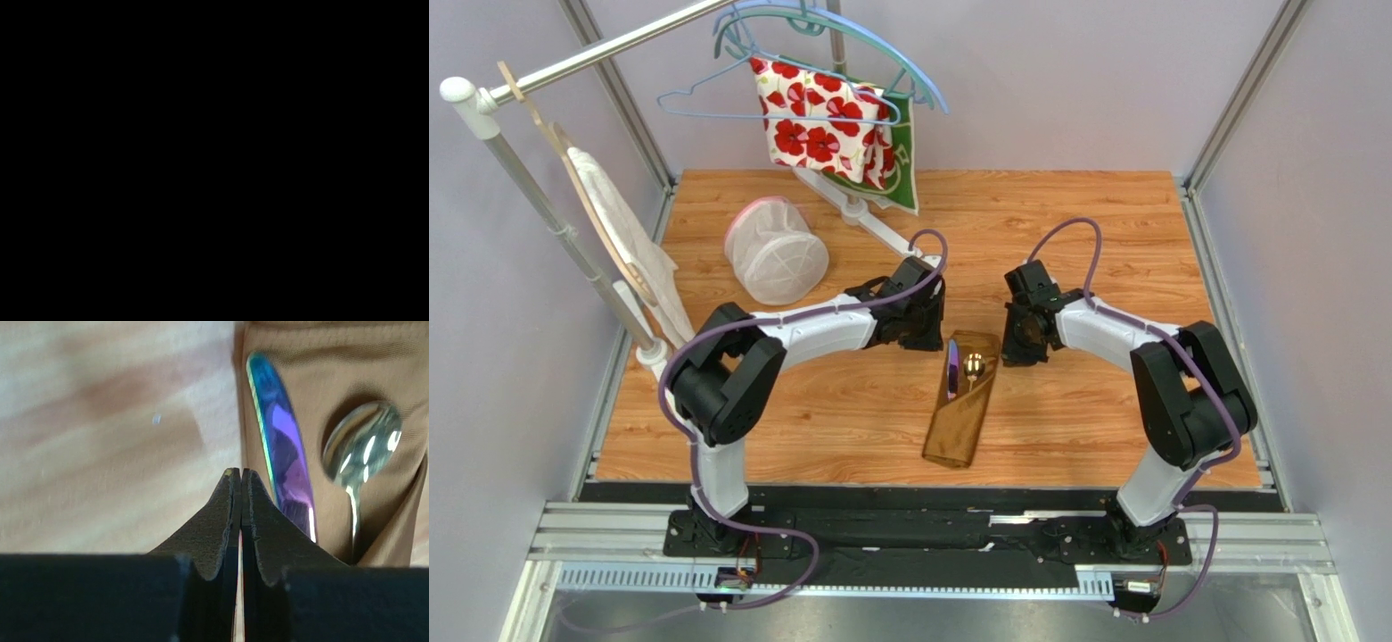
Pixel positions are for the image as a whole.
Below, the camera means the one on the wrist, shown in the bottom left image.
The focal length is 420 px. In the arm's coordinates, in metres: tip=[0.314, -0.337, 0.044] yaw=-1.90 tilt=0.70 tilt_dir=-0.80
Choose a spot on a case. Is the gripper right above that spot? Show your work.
Case: pixel (396, 337)
Going straight down, the gripper lands at: (215, 452)
Error right in the picture ≈ 0.077 m
Error up in the picture ≈ 0.049 m
Picture right, in the arm's axes = (cos(yaw), sin(yaw)) = (cos(-1.90), sin(-1.90)) = (-0.323, -0.946)
Picture up, in the arm's axes = (-sin(yaw), cos(yaw)) = (0.946, -0.323)
Move = error right · picture right + error up · picture up = 0.077 · (-0.323, -0.946) + 0.049 · (0.946, -0.323) = (0.021, -0.089) m
New position = tip + move = (0.314, -0.337) + (0.021, -0.089) = (0.335, -0.426) m
Distance to move = √(0.021² + (-0.089)²) = 0.091 m
Lined up (within 0.02 m)? 0.091 ≥ 0.02, so no
